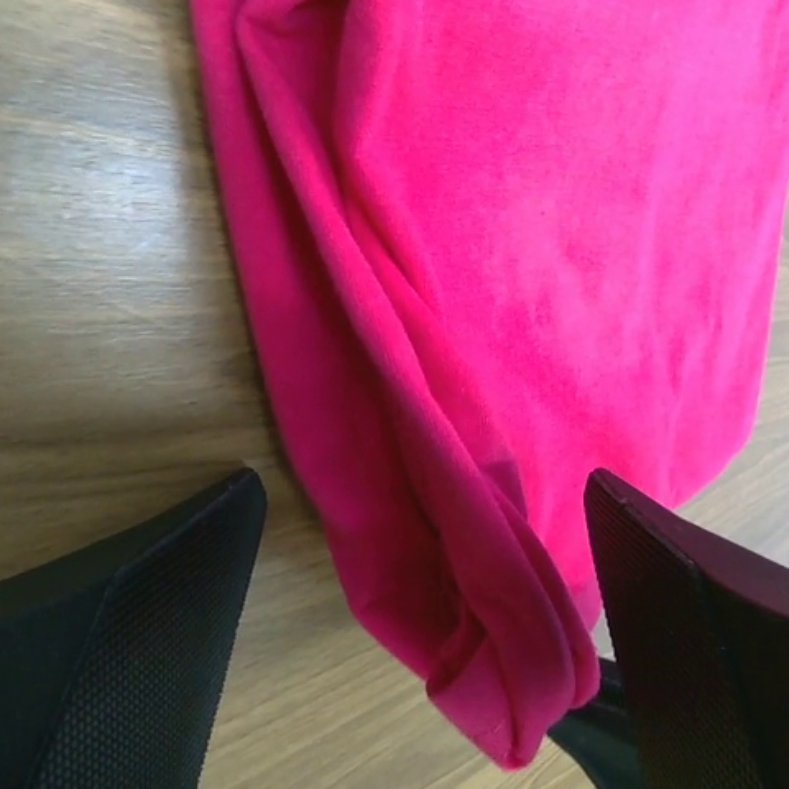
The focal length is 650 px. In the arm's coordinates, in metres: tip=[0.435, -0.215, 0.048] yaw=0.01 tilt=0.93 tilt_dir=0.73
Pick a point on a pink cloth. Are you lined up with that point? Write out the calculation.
Pink cloth: pixel (505, 209)
Going straight down, the gripper lands at: (419, 483)
Offset right in the picture ≈ 0.035 m
Offset up in the picture ≈ 0.061 m
Picture right, in the arm's axes = (cos(yaw), sin(yaw)) = (cos(0.01), sin(0.01)) = (1.000, 0.010)
Picture up, in the arm's axes = (-sin(yaw), cos(yaw)) = (-0.010, 1.000)
Move = offset right · picture right + offset up · picture up = 0.035 · (1.000, 0.010) + 0.061 · (-0.010, 1.000) = (0.034, 0.061) m
Goal = tip + move = (0.435, -0.215) + (0.034, 0.061) = (0.469, -0.154) m
Distance to move = √(0.034² + 0.061²) = 0.070 m
Lined up (within 0.02 m)? 0.070 ≥ 0.02, so no
